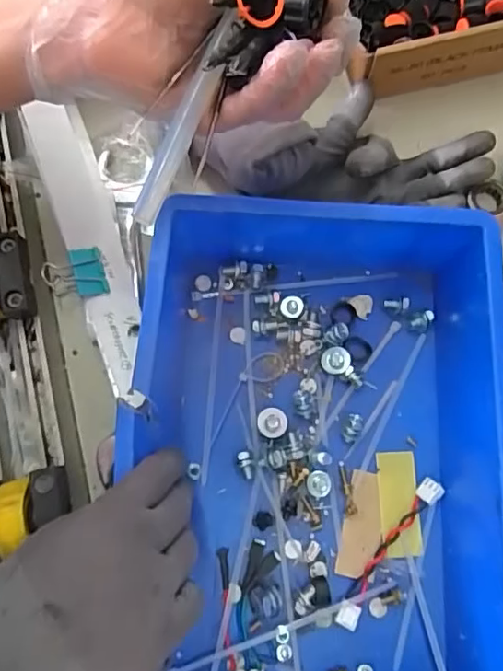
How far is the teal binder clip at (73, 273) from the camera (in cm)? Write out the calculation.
Edge pixels: (42, 275), (107, 275)
Actual size: about 4.4 cm
Size in the image = 107 - 42 = 65 px
Focal length: about 550 px
Distance = focal length * actual size / size in the image = 550 * 4.4 / 65 = 37.2 cm
